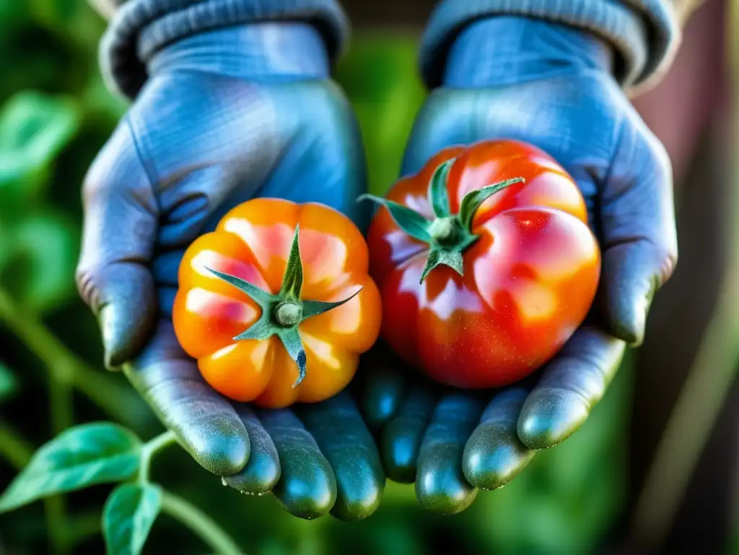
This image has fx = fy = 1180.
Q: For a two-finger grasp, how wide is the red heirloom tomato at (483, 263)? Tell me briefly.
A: The red heirloom tomato at (483, 263): about 8.2 cm.
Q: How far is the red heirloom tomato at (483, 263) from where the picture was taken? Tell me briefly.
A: Estimated at 40.9 cm.
